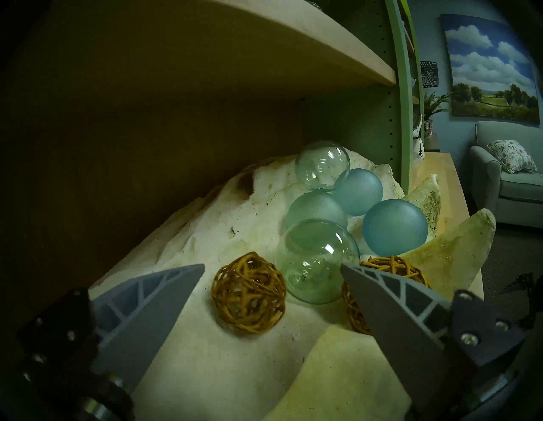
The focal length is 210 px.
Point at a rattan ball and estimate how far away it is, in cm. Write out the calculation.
Location: (247, 288)
Edge pixels: (233, 261), (267, 330)
Apparent size = √((267 − 233)² + (330 − 261)²) = 77 px
Actual size ≈ 7.5 cm
Distance = focal length × actual size / apparent size = 210 × 7.5 / 77 = 20.5 cm
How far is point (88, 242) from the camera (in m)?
0.25
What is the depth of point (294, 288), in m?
0.25
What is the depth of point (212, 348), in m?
0.17
